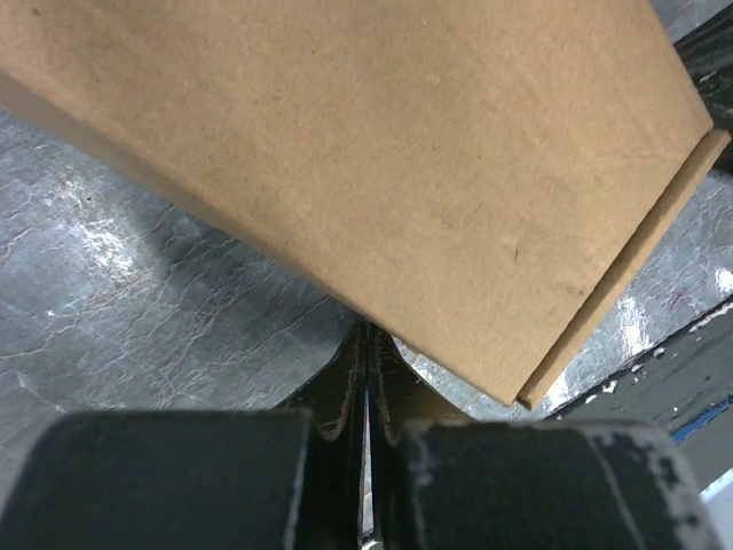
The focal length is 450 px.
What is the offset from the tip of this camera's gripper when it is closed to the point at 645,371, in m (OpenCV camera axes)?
(0.133, 0.027, 0.066)

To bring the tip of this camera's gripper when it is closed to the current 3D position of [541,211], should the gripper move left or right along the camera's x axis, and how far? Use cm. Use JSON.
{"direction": "right", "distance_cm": 4.1}

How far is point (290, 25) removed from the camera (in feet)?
0.24

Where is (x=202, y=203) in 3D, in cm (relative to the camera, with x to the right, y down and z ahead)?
(-3.0, -1.3, 7.8)

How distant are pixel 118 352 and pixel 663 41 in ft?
0.52

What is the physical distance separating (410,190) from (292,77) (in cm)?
3.1

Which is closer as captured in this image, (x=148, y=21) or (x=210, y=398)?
(x=148, y=21)

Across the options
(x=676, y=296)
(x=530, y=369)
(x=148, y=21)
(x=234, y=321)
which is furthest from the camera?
(x=676, y=296)

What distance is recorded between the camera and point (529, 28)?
0.09 metres

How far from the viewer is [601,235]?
0.11 metres

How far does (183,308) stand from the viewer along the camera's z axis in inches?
5.09

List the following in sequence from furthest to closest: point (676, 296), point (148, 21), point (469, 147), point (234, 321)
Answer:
point (676, 296) → point (234, 321) → point (469, 147) → point (148, 21)

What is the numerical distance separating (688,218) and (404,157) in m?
0.17

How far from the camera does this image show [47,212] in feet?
0.36

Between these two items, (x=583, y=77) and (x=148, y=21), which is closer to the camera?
(x=148, y=21)

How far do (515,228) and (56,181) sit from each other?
11.2 cm

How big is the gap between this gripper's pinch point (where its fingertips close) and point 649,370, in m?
0.15

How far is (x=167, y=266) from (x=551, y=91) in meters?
0.11

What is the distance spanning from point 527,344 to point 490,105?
0.06 metres

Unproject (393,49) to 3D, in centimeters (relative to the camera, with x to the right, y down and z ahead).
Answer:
(0.4, -4.2, 8.2)

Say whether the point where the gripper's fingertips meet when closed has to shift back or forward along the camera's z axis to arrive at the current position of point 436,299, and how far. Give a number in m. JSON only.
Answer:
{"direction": "back", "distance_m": 0.049}

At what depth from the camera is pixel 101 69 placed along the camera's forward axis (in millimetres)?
66

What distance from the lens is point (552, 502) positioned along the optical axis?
0.098ft

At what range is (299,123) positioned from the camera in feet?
0.26

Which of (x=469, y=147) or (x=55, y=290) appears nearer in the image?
(x=469, y=147)

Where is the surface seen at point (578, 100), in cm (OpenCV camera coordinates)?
(4.5, -3.9, 9.8)

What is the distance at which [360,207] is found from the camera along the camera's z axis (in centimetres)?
8.7
